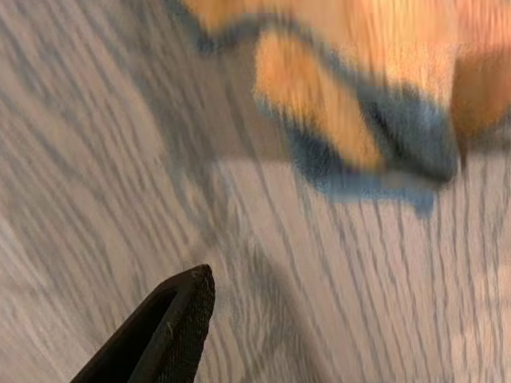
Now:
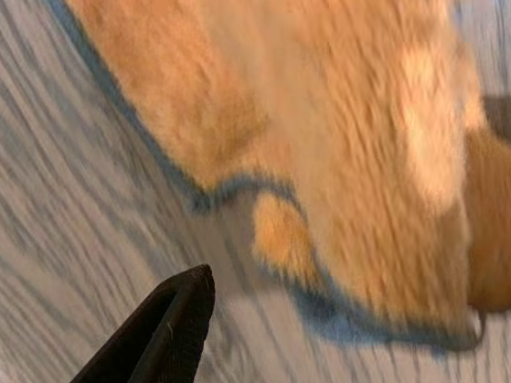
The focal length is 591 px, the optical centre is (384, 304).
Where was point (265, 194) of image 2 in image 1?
[268, 29]
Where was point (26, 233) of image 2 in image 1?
[33, 73]
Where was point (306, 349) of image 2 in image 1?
[299, 206]
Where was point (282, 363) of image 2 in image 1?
[276, 219]
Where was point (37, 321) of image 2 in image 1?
[43, 168]
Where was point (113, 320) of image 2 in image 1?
[115, 169]
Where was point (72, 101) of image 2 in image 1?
out of view
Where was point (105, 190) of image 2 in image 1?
[112, 29]
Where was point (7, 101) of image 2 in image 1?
out of view
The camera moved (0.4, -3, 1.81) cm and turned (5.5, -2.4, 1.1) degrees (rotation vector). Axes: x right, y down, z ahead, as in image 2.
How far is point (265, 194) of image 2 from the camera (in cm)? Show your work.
Match in image 1: (268, 29)
Lens distortion: small
Without the rotation = (268, 29) rotated by (-5.5, 2.4, -1.1) degrees = (293, 99)
Shift in y = 99 - 194 = -95 px
Pixels from centre = 99 - 304 = -205 px
Depth = (focal length · move down - pixels from centre · move ahead) / shift = (591 · (-3) - (-205) · 1.81) / (-95) = (-1773 - (-371.05)) / (-95) = -1401.95 / (-95) = 14.8 cm
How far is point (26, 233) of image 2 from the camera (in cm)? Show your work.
Match in image 1: (33, 73)
Lens distortion: small
Without the rotation = (33, 73) rotated by (-5.5, 2.4, -1.1) degrees = (72, 147)
Shift in y = 147 - 233 = -86 px
Pixels from centre = 147 - 304 = -157 px
Depth = (focal length · move down - pixels from centre · move ahead) / shift = (591 · (-3) - (-157) · 1.81) / (-86) = (-1773 - (-284.17)) / (-86) = -1488.83 / (-86) = 17.3 cm
